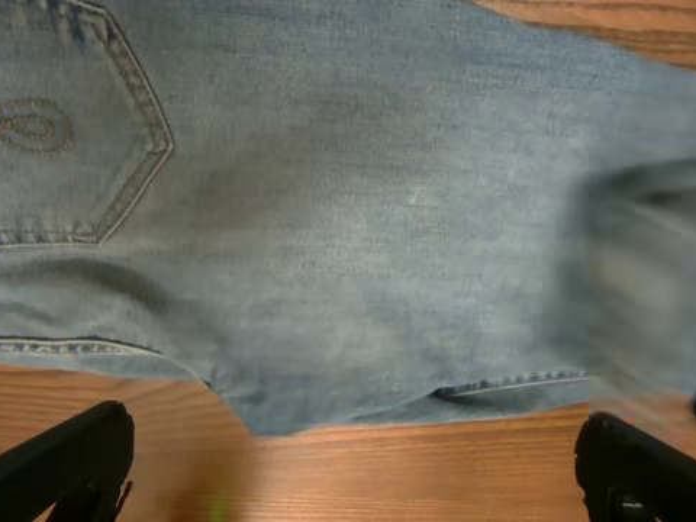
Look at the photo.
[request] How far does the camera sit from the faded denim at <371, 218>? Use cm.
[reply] 26.0 centimetres.
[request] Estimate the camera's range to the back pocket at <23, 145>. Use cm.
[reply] 22.5 centimetres.
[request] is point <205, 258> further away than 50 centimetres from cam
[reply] No.
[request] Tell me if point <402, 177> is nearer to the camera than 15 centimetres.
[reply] No.
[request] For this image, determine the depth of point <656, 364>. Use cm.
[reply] 33.7 centimetres.
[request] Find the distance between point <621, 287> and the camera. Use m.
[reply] 0.300 metres.
